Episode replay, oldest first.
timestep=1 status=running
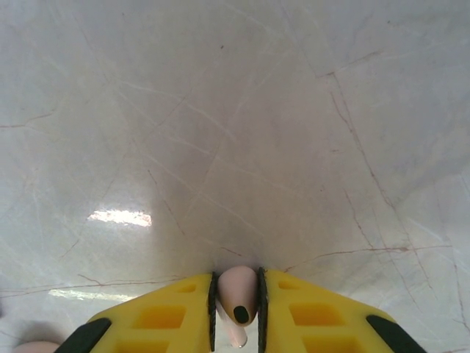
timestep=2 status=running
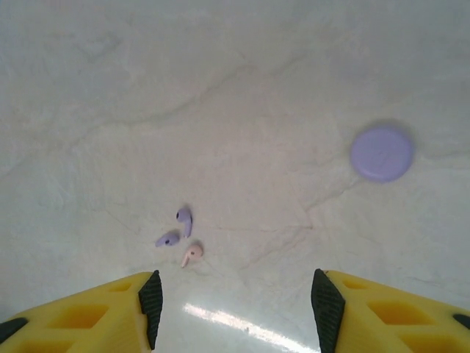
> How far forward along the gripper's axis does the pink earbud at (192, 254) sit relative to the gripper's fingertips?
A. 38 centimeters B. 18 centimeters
B
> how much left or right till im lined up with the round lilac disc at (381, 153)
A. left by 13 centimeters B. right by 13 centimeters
B
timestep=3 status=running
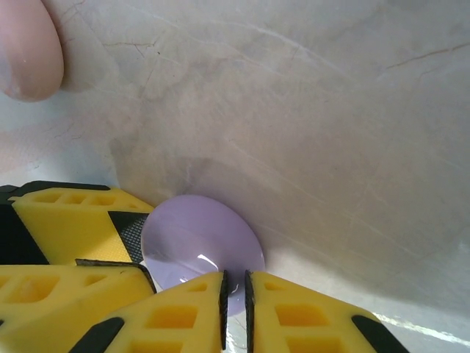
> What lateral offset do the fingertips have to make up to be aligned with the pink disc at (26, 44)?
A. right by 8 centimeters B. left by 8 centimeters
B
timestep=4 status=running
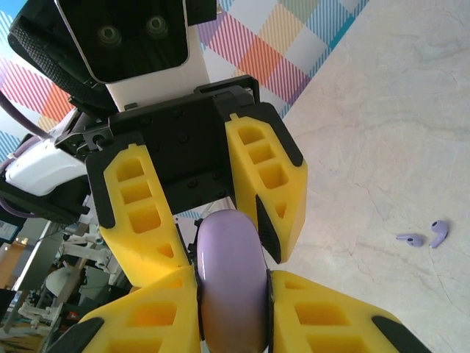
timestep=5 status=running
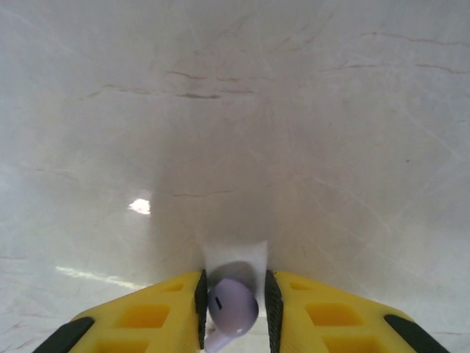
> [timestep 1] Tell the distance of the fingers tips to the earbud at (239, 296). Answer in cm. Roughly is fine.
1 centimeter.
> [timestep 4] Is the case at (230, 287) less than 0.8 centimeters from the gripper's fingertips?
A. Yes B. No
B
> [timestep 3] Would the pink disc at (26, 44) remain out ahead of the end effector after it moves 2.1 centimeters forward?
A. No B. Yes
B
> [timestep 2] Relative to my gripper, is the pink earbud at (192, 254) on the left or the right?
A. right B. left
B
